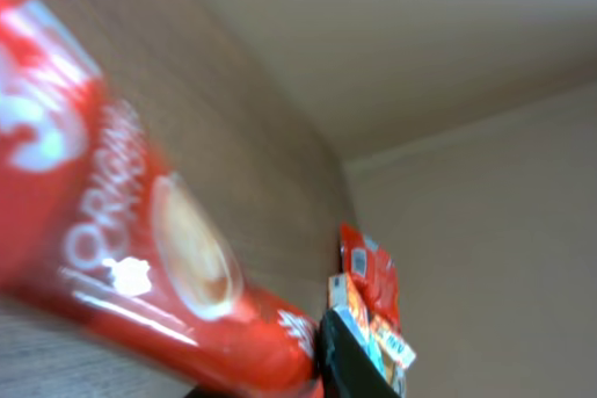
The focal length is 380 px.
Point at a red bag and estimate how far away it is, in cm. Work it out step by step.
Pixel: (369, 265)
Opposite edges: (341, 226), (399, 312)
Apparent size = √((399 - 341)² + (312 - 226)²) = 104 px
Physical size ≈ 15.1 cm
Distance = focal length × physical size / apparent size = 380 × 15.1 / 104 = 55.2 cm
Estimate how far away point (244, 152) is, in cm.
34.3
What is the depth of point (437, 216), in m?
0.693
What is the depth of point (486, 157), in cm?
68.3
